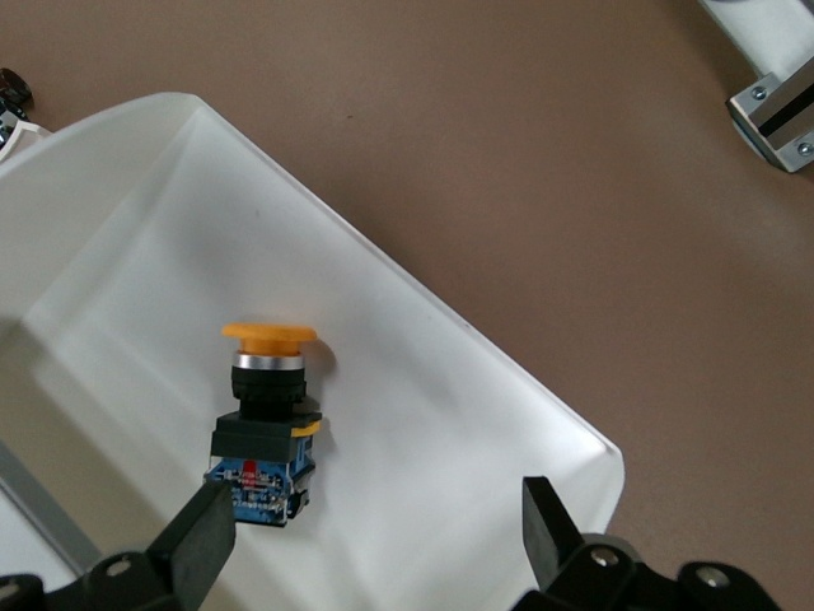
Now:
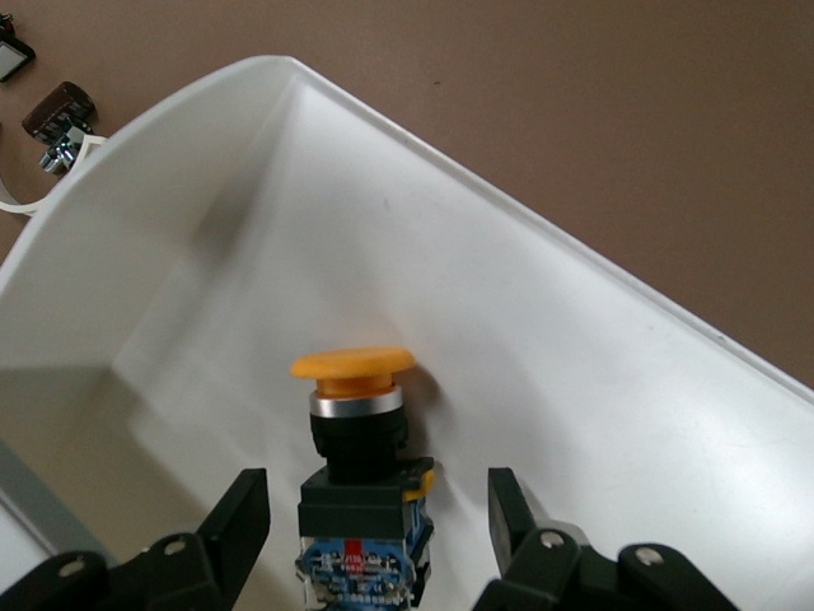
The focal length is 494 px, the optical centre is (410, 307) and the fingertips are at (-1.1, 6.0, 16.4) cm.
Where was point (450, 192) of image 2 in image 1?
[305, 210]
